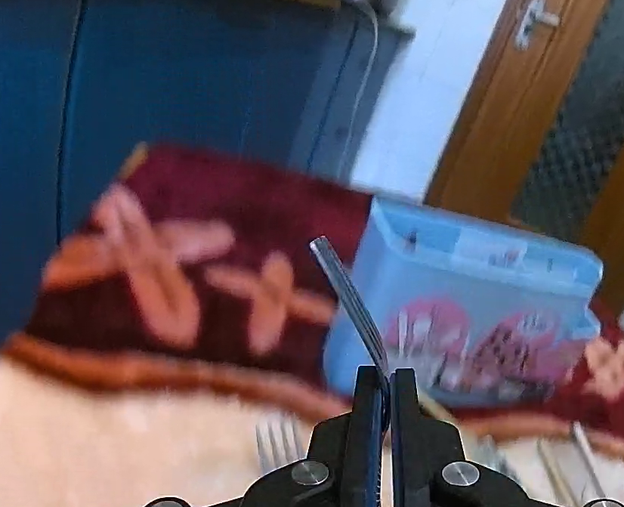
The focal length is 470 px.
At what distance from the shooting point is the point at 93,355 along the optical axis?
249 millimetres

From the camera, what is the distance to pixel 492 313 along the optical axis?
25.9 centimetres

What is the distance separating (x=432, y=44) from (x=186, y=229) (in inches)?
54.18

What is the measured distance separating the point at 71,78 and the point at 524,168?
132.1 centimetres

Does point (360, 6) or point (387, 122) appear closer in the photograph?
point (360, 6)

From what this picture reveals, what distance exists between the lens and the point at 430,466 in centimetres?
8.1

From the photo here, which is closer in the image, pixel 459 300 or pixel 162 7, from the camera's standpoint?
pixel 459 300

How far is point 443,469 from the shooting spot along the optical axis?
76 mm

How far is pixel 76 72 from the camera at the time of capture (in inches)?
21.70

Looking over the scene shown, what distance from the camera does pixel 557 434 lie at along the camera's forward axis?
28.7 centimetres

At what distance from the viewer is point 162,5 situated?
61.3cm

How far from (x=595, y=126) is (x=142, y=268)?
143.0cm

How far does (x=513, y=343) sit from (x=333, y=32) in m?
1.018

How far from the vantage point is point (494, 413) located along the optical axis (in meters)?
0.296

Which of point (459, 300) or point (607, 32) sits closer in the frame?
point (459, 300)

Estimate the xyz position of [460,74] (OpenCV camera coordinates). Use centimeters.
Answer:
(48.7, -61.5, 144.8)

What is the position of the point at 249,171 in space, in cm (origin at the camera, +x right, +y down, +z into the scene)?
(-7.2, -9.2, 52.2)
